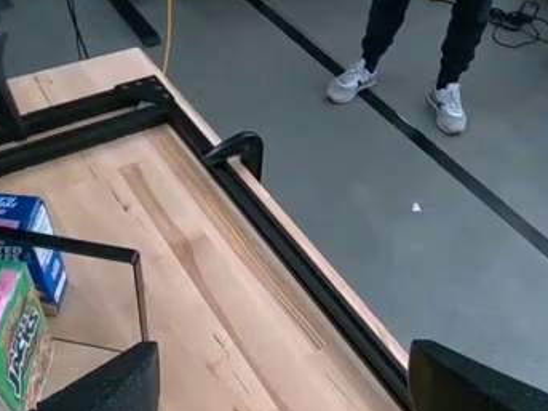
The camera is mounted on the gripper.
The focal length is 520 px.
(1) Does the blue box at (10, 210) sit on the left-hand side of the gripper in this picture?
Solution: yes
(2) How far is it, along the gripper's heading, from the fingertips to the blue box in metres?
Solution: 0.314 m
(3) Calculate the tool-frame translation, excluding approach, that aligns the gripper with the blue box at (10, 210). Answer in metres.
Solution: 0.198 m to the left, then 0.045 m down
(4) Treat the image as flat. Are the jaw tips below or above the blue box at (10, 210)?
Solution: below
